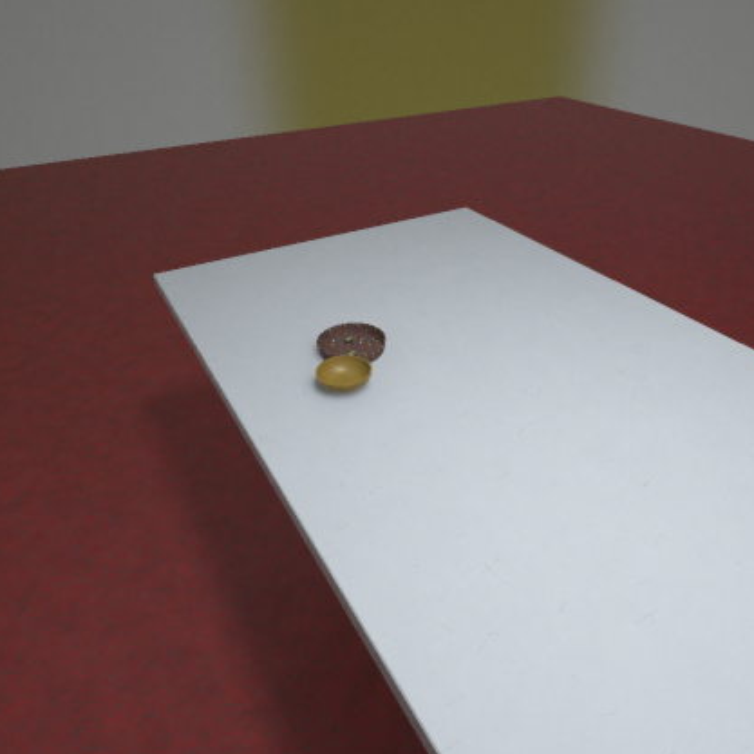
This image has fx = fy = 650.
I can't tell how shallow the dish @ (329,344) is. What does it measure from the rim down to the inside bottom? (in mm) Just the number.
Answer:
20
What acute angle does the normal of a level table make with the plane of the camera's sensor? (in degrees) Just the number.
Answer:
33
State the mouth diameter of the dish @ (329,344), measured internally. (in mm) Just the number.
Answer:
116
